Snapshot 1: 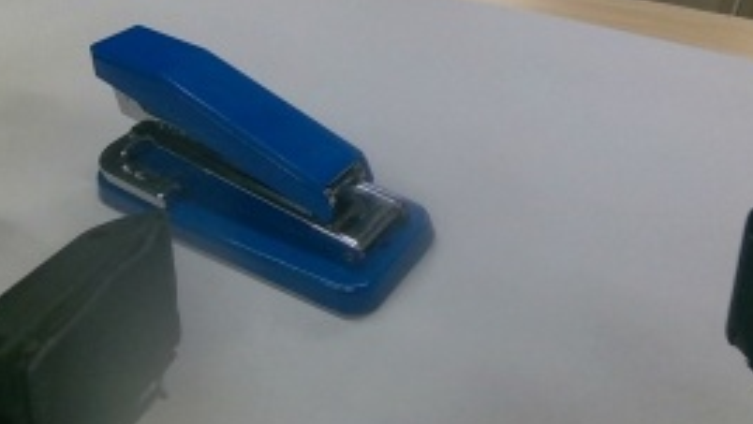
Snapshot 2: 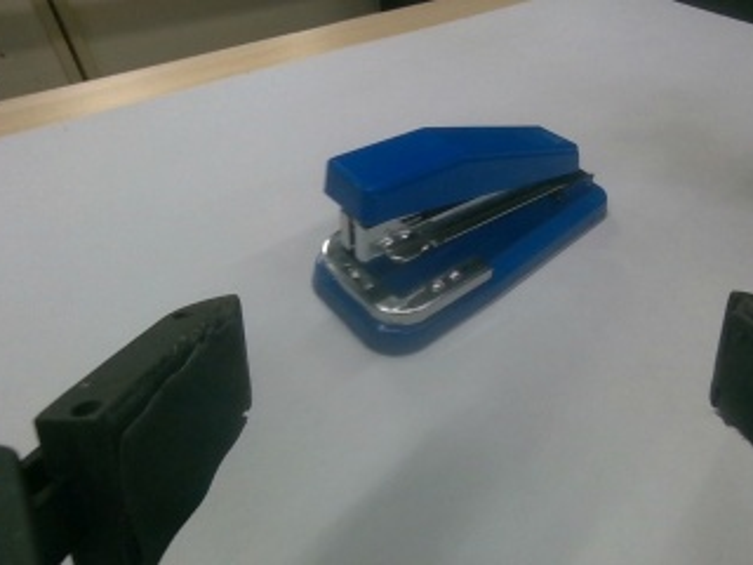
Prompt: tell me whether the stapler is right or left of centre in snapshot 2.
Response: right

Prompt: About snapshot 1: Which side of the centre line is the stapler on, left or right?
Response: left

